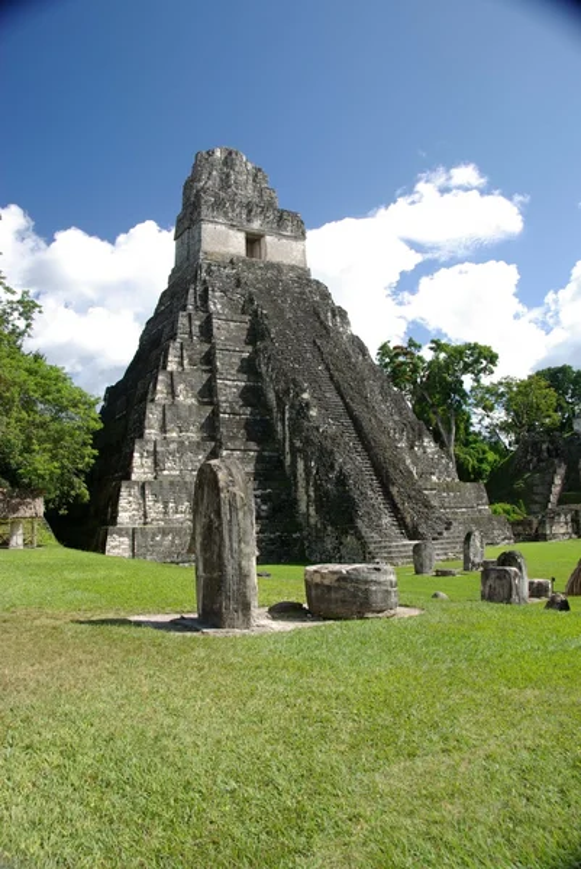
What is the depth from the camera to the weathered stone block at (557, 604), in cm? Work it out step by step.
Edges: (544, 605), (570, 605)
Physical span parallel to the image plane: about 31.2 cm
Span in the image = 570 - 544 = 26 px
Focal length: about 700 px
Distance from the camera = focal length * physical span / span in the image = 700 * 31.2 / 26 = 840.0 cm
